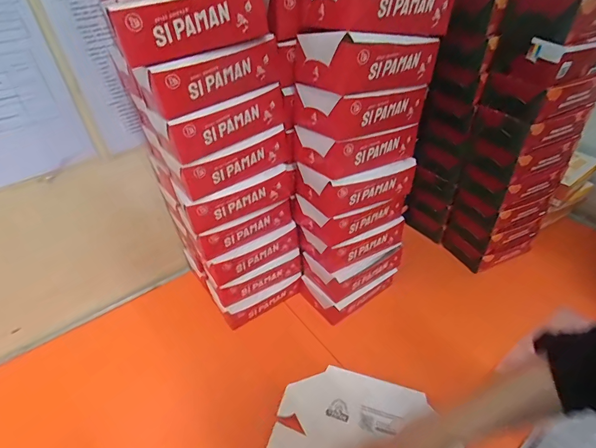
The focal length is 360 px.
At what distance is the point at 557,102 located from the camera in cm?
61.6

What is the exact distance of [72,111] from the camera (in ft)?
1.949

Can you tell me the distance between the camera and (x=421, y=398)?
60.3cm

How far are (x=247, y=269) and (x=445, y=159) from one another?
488 mm

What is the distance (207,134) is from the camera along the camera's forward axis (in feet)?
1.634

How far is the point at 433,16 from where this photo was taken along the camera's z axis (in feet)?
1.555

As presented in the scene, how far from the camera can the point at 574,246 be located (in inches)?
40.58

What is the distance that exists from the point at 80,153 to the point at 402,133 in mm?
553

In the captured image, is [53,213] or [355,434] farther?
[53,213]

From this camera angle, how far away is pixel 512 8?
592mm

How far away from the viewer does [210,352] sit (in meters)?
0.722

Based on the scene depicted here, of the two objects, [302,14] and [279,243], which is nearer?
[302,14]

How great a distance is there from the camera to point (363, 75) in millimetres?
461

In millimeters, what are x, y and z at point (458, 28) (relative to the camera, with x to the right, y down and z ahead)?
(279, -340, 624)

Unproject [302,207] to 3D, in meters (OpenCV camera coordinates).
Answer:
(0.008, -0.030, 0.652)

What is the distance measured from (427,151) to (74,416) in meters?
0.886

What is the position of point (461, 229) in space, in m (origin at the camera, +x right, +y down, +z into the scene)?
(0.384, 0.014, 0.845)

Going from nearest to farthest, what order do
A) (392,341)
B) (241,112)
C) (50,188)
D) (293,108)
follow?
(241,112), (293,108), (50,188), (392,341)

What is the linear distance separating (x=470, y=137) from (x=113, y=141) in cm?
67.1

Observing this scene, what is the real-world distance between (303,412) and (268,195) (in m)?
0.366

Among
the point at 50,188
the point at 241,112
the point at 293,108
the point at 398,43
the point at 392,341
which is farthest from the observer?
the point at 392,341

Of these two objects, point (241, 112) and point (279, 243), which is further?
point (279, 243)

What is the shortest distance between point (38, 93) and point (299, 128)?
40.8cm
